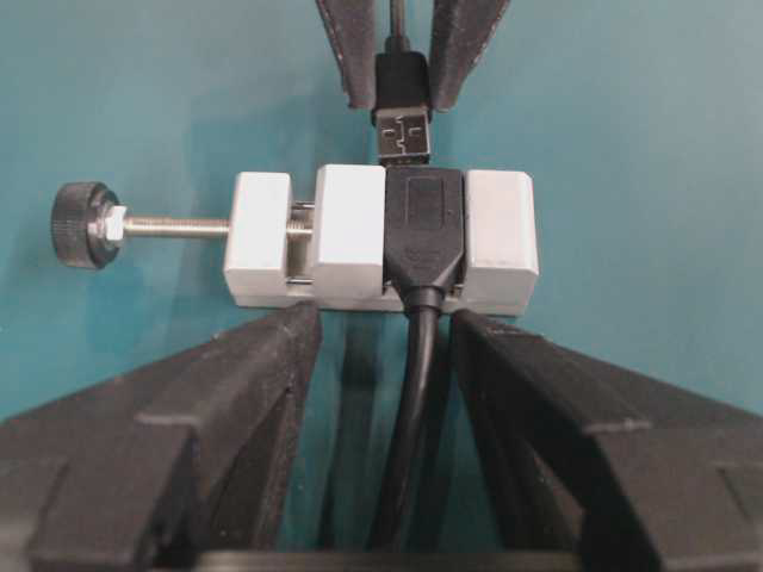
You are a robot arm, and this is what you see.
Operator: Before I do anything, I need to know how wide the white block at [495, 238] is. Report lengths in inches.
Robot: Approximately 0.5 inches
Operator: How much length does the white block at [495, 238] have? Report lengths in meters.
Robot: Approximately 0.029 meters
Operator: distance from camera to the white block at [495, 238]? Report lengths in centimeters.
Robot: Approximately 14.6 centimeters
